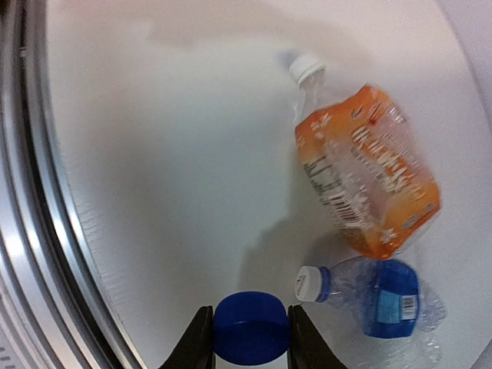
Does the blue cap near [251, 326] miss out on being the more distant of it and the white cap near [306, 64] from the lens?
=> yes
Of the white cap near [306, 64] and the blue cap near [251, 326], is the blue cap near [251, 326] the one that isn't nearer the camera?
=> no
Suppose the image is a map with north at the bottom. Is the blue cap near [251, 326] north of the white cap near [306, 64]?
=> yes
